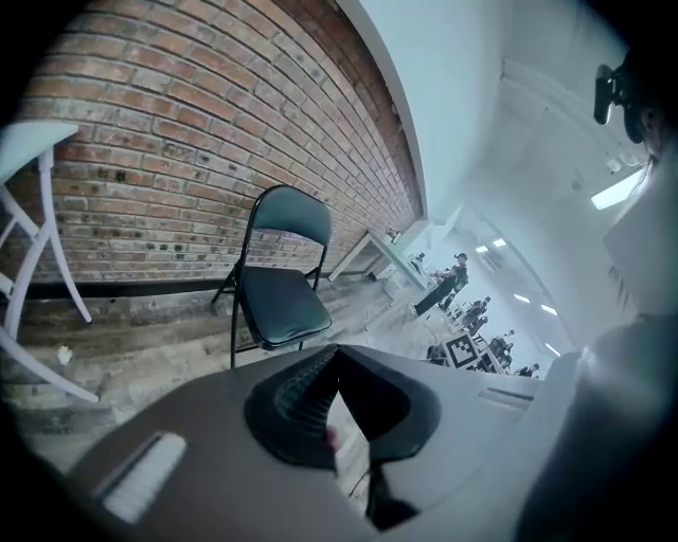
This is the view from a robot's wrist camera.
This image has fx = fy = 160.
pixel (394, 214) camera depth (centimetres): 171.7
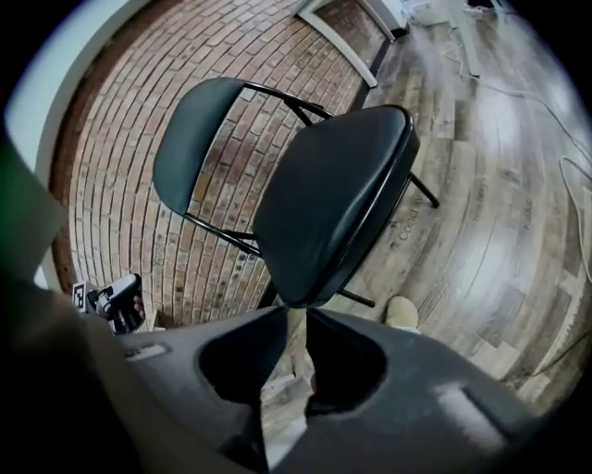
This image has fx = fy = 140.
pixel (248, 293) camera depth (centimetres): 83.8
